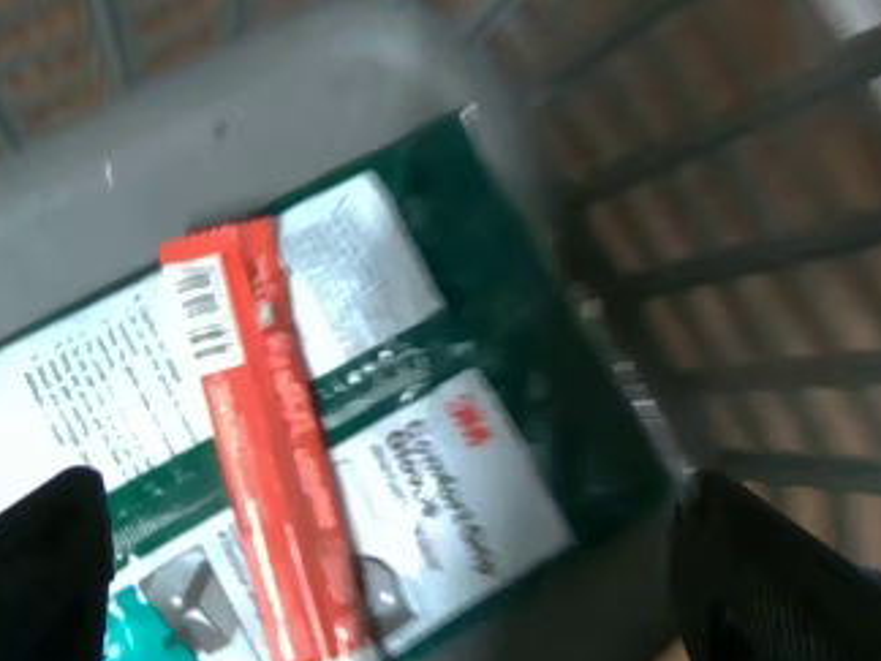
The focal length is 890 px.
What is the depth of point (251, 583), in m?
0.242
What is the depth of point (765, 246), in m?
0.228
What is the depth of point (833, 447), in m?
0.239
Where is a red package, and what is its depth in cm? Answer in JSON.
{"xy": [235, 344], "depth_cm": 25.1}
